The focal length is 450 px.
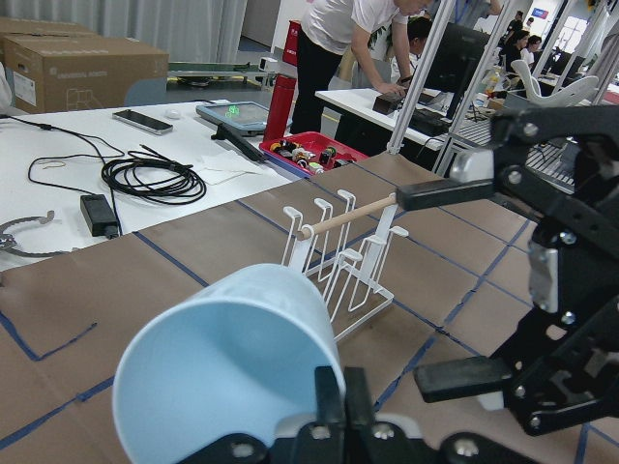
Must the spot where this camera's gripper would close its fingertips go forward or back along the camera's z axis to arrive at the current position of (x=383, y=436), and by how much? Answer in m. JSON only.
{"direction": "back", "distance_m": 0.049}

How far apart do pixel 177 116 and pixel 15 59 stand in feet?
5.86

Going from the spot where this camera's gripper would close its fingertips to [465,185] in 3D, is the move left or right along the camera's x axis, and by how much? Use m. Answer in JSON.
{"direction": "right", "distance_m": 0.049}

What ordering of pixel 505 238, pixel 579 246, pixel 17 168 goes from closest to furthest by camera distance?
pixel 579 246 < pixel 17 168 < pixel 505 238

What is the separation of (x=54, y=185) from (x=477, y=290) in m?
0.89

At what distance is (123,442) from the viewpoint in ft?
0.53

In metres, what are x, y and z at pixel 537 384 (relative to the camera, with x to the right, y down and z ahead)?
(0.102, 0.068, 0.202)

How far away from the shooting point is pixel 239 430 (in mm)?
198

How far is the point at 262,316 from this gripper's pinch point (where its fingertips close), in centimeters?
7.3

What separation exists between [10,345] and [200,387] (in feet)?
1.40

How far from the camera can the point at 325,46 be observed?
2.64 meters

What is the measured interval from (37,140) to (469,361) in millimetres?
1166

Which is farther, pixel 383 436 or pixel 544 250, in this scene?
pixel 544 250

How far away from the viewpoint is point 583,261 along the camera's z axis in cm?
18.7

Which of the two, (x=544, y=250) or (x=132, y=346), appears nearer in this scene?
(x=132, y=346)

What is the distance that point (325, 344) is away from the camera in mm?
150

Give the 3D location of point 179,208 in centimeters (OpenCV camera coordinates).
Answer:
(-29.2, -5.7, 98.8)

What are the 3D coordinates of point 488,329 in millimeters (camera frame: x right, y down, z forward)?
(307, 165, 778)

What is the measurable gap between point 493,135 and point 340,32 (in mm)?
2647

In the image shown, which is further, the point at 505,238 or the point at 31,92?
the point at 31,92

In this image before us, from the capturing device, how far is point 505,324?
80.3 cm

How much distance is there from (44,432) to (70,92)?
2705 mm

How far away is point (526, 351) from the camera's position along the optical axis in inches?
8.28

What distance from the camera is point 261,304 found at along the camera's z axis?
0.15 m

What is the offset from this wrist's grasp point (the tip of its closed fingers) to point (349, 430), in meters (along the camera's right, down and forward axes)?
(-0.002, -0.003, -0.037)

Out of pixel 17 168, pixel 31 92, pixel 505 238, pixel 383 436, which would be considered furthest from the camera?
pixel 31 92

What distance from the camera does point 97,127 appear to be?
48.35 inches
